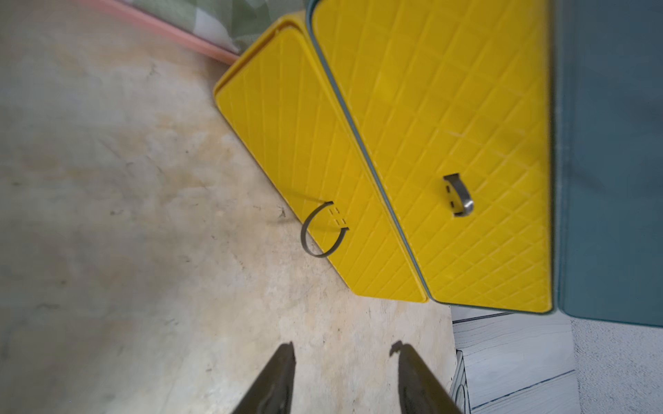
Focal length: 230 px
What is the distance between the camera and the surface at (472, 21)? Around 7.2 centimeters.
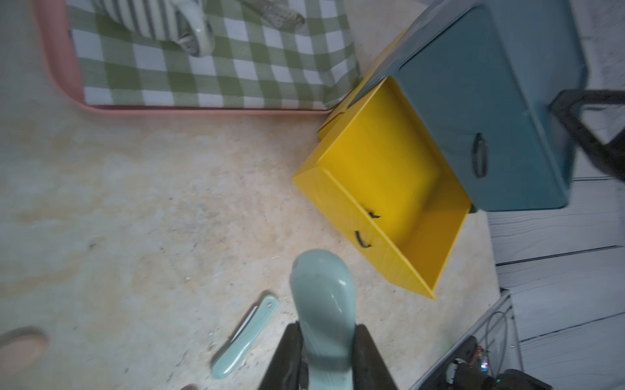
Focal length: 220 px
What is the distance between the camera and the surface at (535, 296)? Around 56.2 centimeters.
